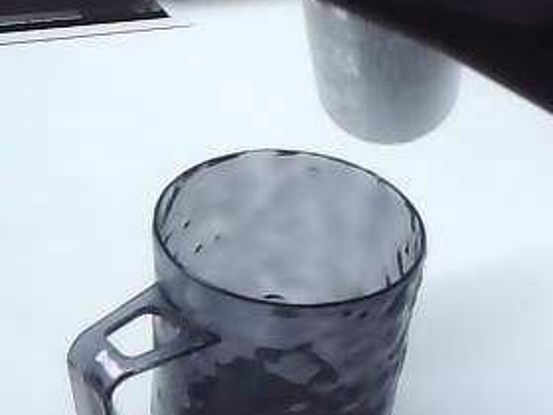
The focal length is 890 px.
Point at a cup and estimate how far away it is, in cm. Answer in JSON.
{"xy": [289, 251], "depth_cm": 29.4}
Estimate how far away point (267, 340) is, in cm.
22.0
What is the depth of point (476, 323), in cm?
36.4
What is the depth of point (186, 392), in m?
0.239
